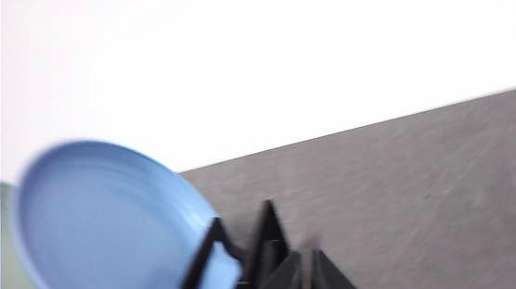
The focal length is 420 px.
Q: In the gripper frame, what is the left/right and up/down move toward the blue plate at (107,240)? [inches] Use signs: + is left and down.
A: (6.4, 4.3)
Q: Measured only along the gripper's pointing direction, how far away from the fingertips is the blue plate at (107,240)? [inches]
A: 7.7
